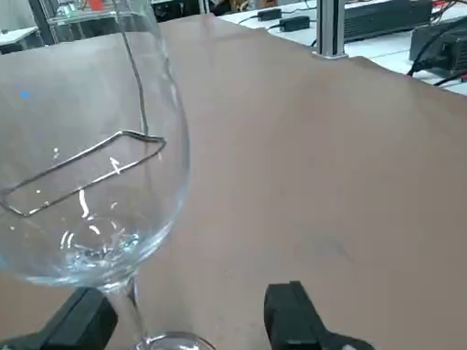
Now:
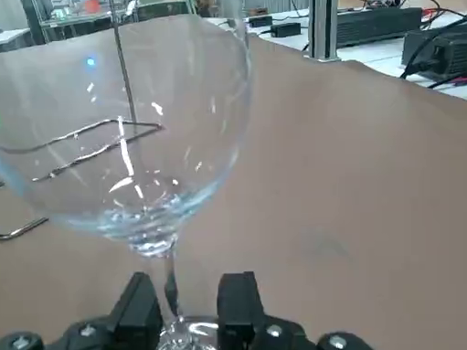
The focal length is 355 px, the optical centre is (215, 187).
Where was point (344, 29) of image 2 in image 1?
[353, 23]
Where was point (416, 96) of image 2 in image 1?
[422, 94]
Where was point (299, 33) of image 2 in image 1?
[308, 27]
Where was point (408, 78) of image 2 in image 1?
[414, 75]
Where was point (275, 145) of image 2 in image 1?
[281, 147]
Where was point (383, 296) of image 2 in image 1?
[378, 296]
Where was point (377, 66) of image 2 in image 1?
[385, 62]
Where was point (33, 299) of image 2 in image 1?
[54, 297]
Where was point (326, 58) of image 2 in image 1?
[333, 54]
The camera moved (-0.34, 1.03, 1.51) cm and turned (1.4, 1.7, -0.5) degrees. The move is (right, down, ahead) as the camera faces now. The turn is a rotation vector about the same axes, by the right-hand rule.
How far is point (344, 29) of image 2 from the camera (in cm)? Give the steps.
Same point in image 1: (353, 23)
Lens distortion: small
Corrected for the turn = (353, 23) rotated by (-1.4, -1.7, 0.5) degrees = (341, 36)
Shift in y = 36 - 29 = 7 px, too small to triangulate
Estimated depth ≈ 81.1 cm
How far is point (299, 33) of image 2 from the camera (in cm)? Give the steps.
Same point in image 1: (308, 27)
Lens distortion: small
Corrected for the turn = (308, 27) rotated by (-1.4, -1.7, 0.5) degrees = (297, 39)
Shift in y = 39 - 33 = 6 px, too small to triangulate
Estimated depth ≈ 108.5 cm
